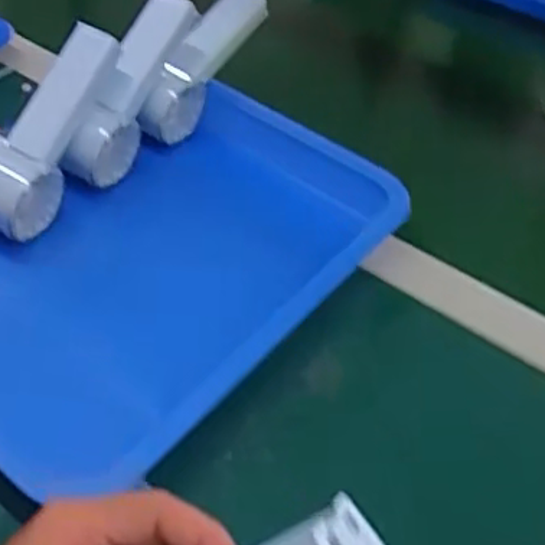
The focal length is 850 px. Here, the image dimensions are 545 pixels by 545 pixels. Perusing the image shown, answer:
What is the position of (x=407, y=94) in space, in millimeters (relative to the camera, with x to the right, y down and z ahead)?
(179, -238, 1132)

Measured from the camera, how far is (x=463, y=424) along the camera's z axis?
511 millimetres

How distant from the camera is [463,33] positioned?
999mm

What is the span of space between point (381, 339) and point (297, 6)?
2.279ft

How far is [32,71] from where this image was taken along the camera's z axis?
0.69 m

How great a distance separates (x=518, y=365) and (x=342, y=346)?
0.10 meters

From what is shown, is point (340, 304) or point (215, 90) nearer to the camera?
point (340, 304)

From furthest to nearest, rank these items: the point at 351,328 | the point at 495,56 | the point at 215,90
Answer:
1. the point at 495,56
2. the point at 215,90
3. the point at 351,328

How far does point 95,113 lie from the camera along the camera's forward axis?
57.3 cm

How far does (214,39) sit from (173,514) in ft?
1.30

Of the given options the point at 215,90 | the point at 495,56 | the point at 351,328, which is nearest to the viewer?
the point at 351,328

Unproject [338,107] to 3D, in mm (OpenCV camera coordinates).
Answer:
(93, -235, 1199)

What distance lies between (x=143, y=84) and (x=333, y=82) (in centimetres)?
60.5

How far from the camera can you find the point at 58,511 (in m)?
0.35

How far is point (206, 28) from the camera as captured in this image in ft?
2.09

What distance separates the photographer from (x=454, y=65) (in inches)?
41.29

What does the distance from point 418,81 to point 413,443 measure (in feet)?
2.30

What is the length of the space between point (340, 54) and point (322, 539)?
2.985 ft

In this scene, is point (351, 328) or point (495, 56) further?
point (495, 56)

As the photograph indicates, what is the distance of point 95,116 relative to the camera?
574 millimetres

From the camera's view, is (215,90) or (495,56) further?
(495,56)

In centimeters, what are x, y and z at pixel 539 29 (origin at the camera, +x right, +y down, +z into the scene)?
(28.8, -26.4, 92.2)

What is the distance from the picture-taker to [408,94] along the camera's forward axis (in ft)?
3.71
